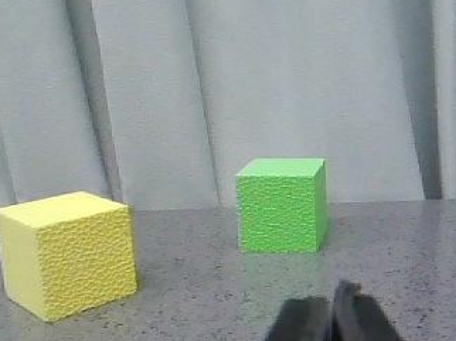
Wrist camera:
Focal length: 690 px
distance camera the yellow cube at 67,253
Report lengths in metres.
0.419 m
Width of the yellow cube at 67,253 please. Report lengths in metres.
0.084 m
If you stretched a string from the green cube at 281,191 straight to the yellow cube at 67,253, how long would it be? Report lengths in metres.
0.159 m
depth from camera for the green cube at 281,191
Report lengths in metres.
0.514 m
